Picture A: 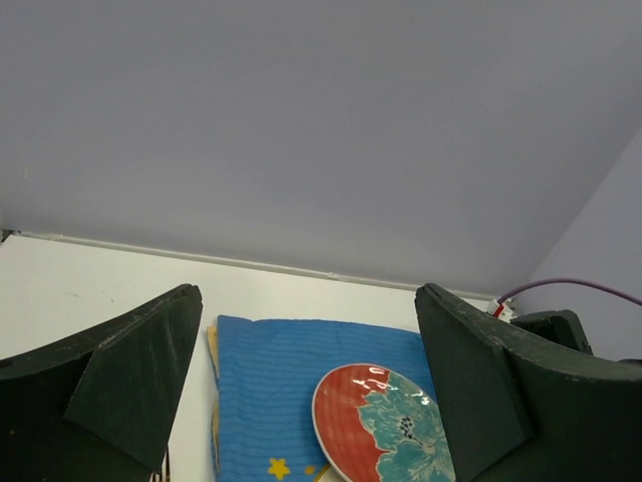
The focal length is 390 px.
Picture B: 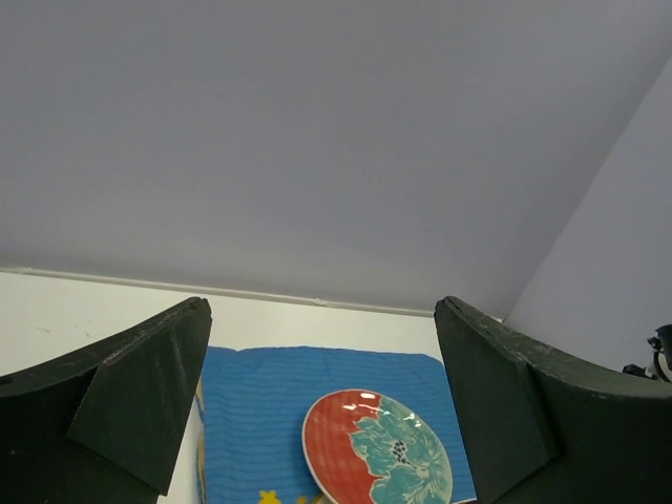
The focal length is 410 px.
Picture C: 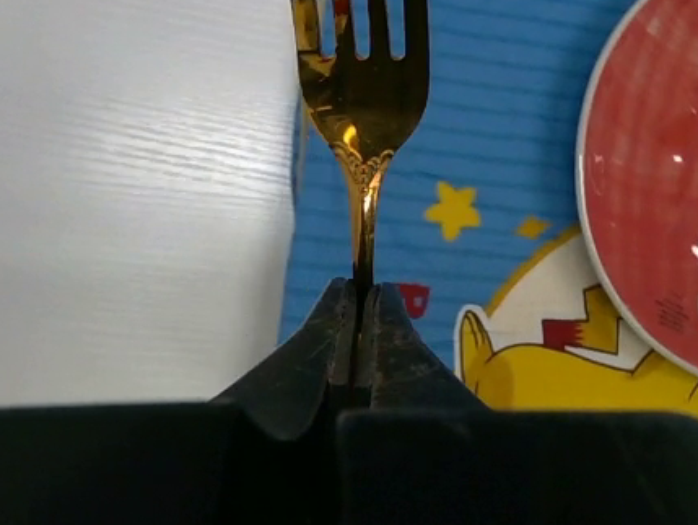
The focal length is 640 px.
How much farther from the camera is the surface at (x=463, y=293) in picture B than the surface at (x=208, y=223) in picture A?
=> 27.6 cm
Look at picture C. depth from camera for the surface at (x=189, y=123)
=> 28.8 cm
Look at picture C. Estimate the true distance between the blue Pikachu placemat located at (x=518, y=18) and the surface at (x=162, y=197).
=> 18.4 cm
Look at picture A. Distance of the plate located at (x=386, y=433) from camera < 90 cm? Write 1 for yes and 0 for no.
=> 1
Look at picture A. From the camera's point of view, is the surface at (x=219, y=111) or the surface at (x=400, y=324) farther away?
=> the surface at (x=400, y=324)
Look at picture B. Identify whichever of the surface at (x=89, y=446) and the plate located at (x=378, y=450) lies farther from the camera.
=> the plate located at (x=378, y=450)
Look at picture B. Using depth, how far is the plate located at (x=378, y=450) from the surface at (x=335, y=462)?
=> 7.4 cm
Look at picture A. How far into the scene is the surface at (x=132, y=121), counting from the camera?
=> 61.8 cm
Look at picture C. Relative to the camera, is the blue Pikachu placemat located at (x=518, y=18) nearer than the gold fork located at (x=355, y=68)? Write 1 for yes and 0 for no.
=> 0
